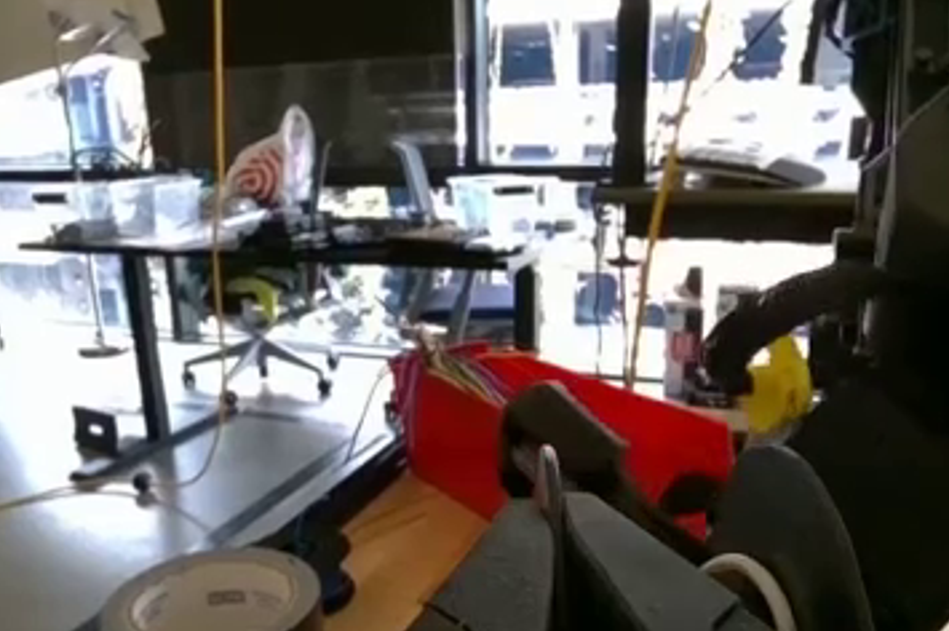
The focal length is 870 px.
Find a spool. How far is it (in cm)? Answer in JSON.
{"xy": [215, 618], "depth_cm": 43.7}
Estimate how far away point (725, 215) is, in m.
1.205
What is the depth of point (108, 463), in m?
3.097
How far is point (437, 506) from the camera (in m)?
0.701
